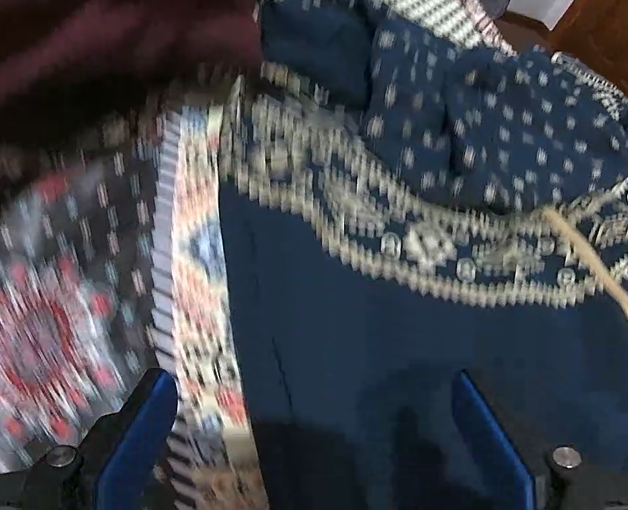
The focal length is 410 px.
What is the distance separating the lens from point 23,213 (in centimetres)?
20.3

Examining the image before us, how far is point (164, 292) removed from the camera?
0.633 feet

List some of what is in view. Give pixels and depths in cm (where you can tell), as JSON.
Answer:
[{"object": "patterned cover", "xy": [35, 317], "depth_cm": 18.0}, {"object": "cream patterned band", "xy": [429, 249]}]

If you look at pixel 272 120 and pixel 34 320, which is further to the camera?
pixel 272 120

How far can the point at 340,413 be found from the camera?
6.62 inches

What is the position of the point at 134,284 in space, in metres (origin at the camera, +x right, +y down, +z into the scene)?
(-0.091, 0.015, 0.193)

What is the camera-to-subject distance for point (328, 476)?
15.1 centimetres

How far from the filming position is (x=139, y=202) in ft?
0.70

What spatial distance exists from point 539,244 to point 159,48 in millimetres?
266

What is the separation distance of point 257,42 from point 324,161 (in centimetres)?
8.9

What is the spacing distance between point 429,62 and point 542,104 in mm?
112

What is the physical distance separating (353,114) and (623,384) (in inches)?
10.09

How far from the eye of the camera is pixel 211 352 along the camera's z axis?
0.18 meters

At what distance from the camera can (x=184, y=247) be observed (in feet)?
0.67

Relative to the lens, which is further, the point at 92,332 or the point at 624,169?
the point at 624,169

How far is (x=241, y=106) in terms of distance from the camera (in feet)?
0.85

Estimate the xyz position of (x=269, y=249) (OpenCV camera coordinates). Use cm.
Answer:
(-2.3, -0.3, 21.0)

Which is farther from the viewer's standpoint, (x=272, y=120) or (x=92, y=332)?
(x=272, y=120)
